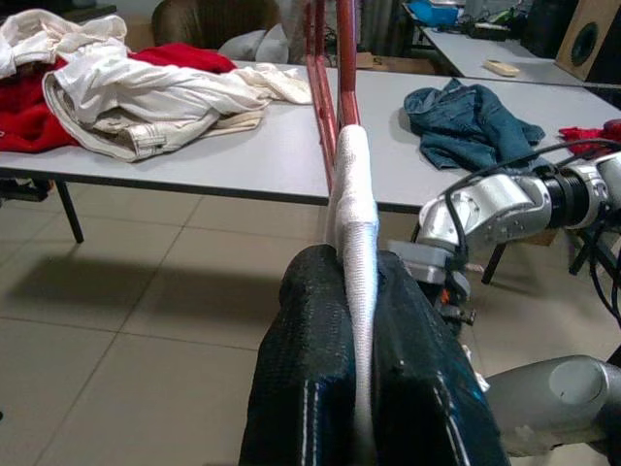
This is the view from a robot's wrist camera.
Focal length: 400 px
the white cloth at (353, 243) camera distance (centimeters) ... 8
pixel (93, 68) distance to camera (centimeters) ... 61
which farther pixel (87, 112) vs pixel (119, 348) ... pixel (119, 348)
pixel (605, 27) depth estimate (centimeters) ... 108
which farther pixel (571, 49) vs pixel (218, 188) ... pixel (571, 49)
